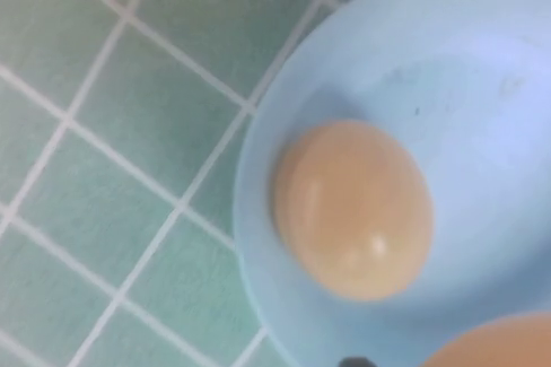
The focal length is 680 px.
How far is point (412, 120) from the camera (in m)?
0.209
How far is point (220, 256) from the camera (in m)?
0.229
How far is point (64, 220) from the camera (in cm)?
23.6
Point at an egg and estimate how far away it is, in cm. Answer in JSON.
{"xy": [350, 198], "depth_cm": 18.2}
